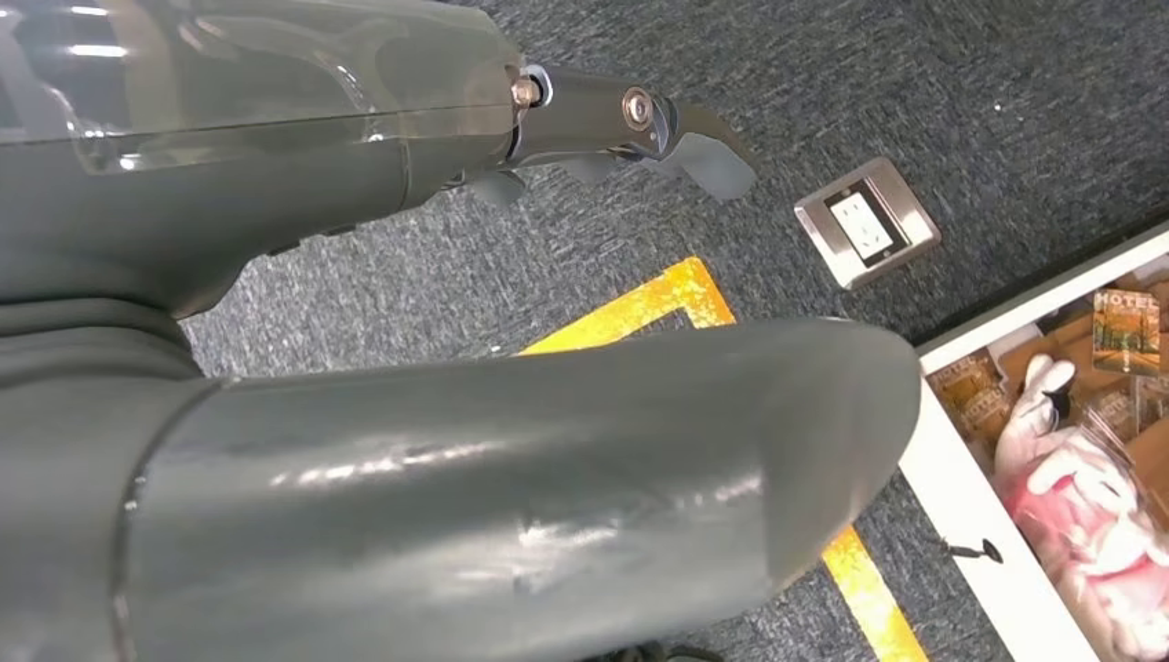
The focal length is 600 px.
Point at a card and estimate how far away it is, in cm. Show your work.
Location: (1126, 317)
Opposite edges: (1126, 291), (1126, 374)
Span in pixels = 374 − 291 = 83 px
Real span ≈ 8.8 cm
Distance from the camera = focal length × real span ÷ span in pixels = 600 × 8.8 ÷ 83 = 63.6 cm
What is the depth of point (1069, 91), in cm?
69.1
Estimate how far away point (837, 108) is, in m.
0.74
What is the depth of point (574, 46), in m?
0.81
